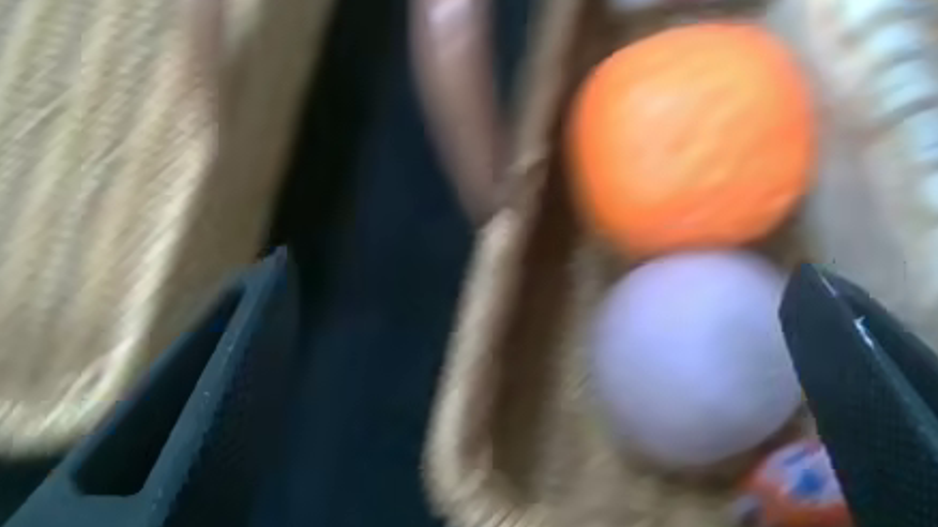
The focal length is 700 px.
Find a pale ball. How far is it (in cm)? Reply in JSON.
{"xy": [697, 358], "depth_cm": 19.8}
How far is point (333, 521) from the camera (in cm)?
23.6
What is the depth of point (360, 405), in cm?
24.6
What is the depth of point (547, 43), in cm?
20.4
